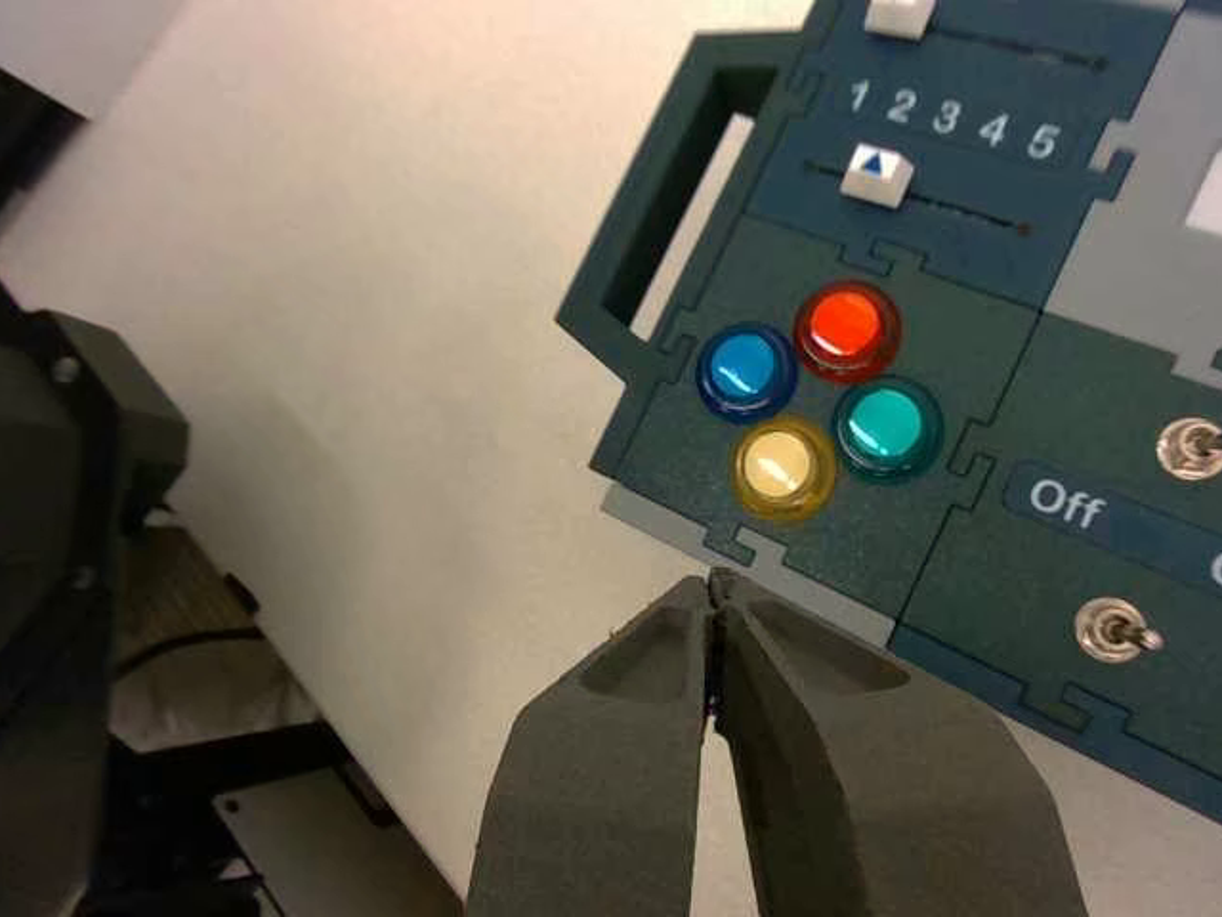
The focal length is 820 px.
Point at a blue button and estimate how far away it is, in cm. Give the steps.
Pixel: (745, 371)
Edges: (695, 373), (797, 373)
Span in pixels = 797 − 695 = 102 px
Physical span ≈ 3.2 cm
Distance = focal length × physical span / span in pixels = 820 × 3.2 / 102 = 25.7 cm
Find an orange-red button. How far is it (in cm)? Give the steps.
Pixel: (846, 331)
Edges: (795, 333), (900, 333)
Span in pixels = 900 − 795 = 105 px
Physical span ≈ 3.1 cm
Distance = focal length × physical span / span in pixels = 820 × 3.1 / 105 = 24.2 cm
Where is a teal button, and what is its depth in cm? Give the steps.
Pixel: (886, 426)
Edges: (838, 441), (942, 417)
Span in pixels = √((942 − 838)² + (441 − 417)²) = 107 px
Physical span ≈ 3.0 cm
Distance = focal length × physical span / span in pixels = 820 × 3.0 / 107 = 23.0 cm
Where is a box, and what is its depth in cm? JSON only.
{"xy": [1079, 631], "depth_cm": 21.5}
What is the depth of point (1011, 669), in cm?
21.9
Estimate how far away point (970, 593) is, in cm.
22.6
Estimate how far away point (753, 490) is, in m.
0.244
